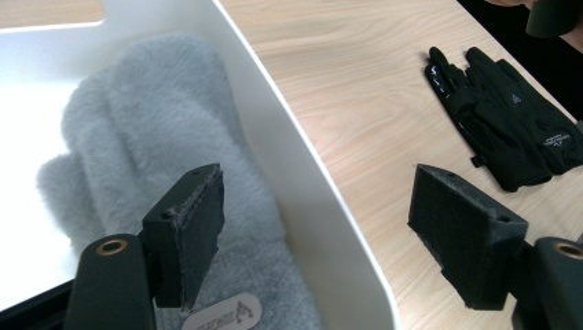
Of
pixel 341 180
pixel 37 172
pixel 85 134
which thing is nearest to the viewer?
pixel 85 134

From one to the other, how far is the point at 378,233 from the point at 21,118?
29.4 cm

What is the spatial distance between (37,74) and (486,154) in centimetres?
43.7

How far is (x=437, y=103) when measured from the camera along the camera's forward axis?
1.250 ft

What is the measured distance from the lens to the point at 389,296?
0.142 metres

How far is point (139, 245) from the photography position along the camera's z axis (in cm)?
6.4

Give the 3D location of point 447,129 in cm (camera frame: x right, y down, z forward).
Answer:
(19.0, -4.3, 36.2)

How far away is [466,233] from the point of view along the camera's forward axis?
0.244 feet

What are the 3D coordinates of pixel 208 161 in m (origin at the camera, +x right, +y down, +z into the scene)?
(-0.049, -0.002, 0.176)

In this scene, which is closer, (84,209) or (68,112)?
(84,209)

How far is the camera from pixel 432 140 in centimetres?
34.5

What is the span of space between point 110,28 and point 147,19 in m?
0.027

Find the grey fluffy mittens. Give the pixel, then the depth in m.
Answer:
[172, 158], 0.170 m

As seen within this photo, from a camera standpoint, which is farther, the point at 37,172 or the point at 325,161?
the point at 325,161

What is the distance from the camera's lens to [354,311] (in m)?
0.163

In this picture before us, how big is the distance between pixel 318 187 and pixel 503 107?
382 millimetres

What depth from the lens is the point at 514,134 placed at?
0.378m

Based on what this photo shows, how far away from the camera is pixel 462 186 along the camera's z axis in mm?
82
